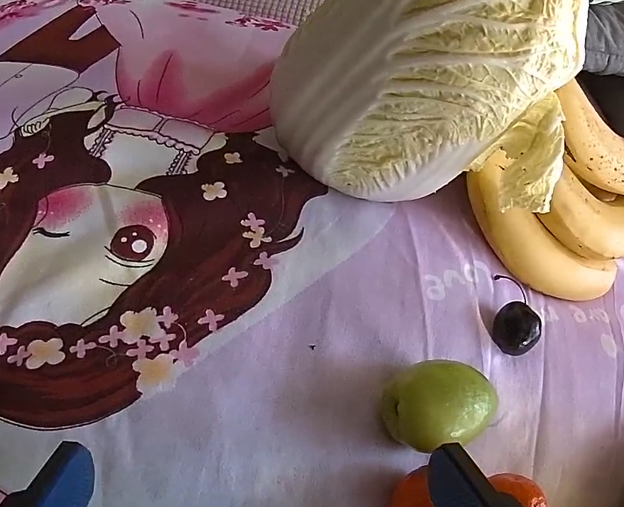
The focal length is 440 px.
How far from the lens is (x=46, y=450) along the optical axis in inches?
5.04

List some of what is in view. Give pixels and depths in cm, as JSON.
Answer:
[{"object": "green fruit", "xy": [438, 413], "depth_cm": 15.4}]

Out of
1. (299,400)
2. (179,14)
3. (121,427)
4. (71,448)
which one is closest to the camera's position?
(71,448)

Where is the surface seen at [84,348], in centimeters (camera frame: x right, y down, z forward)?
(-9.2, 3.7, 15.6)

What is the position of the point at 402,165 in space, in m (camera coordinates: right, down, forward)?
(0.043, -0.043, 0.203)

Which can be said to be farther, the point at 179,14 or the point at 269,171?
the point at 179,14

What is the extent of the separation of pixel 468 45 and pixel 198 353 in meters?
0.162

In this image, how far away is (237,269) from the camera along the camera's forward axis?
0.197 m

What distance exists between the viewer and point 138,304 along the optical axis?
6.83 inches

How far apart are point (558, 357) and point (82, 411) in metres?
0.255

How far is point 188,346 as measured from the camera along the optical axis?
169mm

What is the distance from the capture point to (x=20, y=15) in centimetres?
27.9

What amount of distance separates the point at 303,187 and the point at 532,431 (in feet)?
0.596

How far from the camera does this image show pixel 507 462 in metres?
0.183

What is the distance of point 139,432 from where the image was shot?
14.4 cm

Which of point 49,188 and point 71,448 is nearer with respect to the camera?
point 71,448

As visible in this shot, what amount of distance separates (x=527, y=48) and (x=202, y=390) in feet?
0.606

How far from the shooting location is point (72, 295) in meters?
0.167
